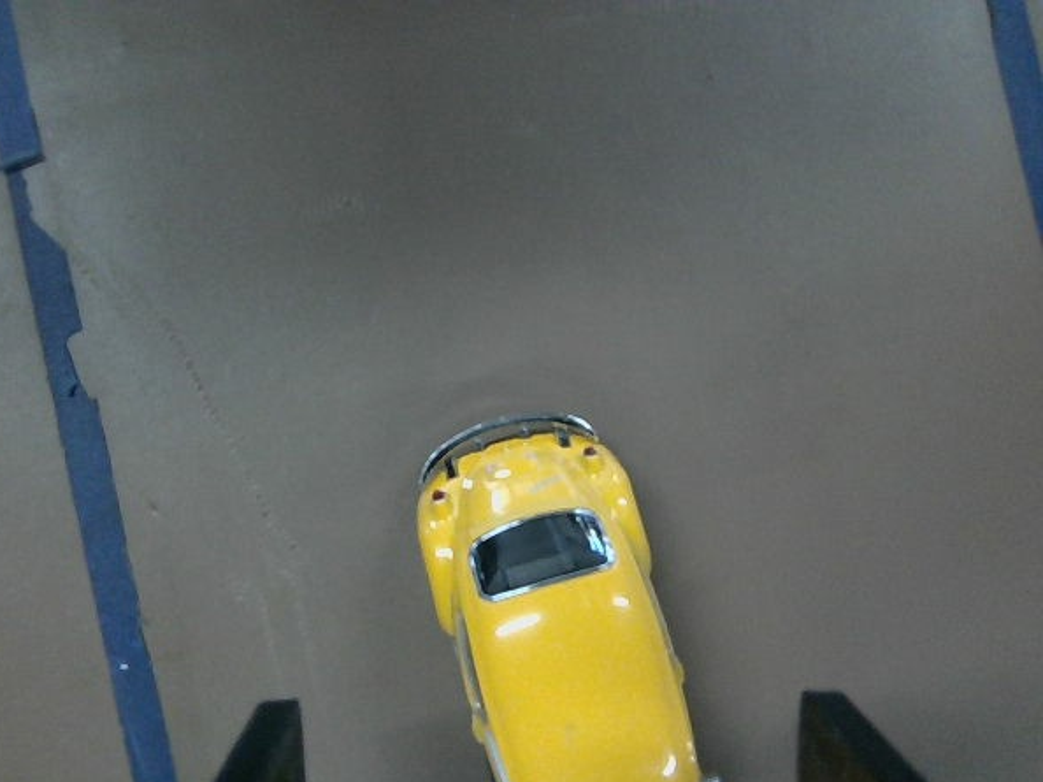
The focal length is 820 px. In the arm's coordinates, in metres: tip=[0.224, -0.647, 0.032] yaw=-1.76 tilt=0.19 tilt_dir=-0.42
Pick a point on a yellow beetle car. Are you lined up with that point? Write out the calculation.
Yellow beetle car: at (559, 652)
Spot straight below the gripper: (544, 716)
Error right in the image ≈ 0.002 m
Error up in the image ≈ 0.014 m
Image right, in the arm's axes = (cos(yaw), sin(yaw)) = (cos(-1.76), sin(-1.76)) = (-0.188, -0.982)
Image up, in the arm's axes = (-sin(yaw), cos(yaw)) = (0.982, -0.188)
Move = error right · image right + error up · image up = 0.002 · (-0.188, -0.982) + 0.014 · (0.982, -0.188) = (0.013, -0.005) m
Target = tip + move = (0.224, -0.647) + (0.013, -0.005) = (0.237, -0.652) m
Distance to move = √(0.013² + (-0.005)²) = 0.014 m
Lined up (within 0.02 m)? 0.014 < 0.02, so yes
